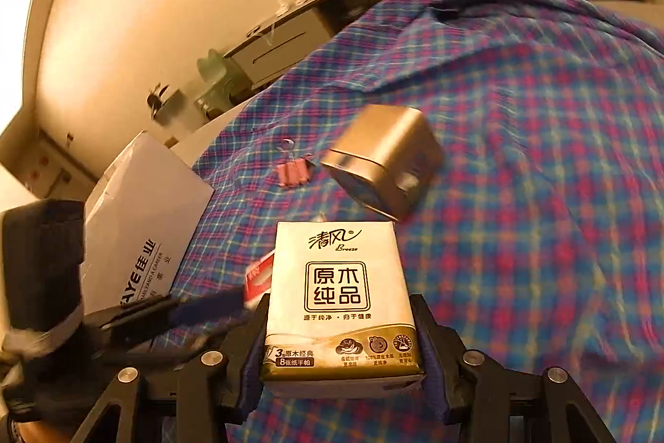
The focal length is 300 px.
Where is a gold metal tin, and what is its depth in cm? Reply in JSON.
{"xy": [386, 160], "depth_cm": 14.5}
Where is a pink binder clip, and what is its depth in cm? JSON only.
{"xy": [294, 172], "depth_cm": 25.3}
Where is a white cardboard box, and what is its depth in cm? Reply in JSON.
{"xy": [145, 225], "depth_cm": 26.1}
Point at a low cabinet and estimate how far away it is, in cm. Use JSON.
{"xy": [285, 41], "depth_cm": 130.7}
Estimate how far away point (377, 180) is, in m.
0.145
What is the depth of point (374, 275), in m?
0.108
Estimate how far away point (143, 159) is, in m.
0.262
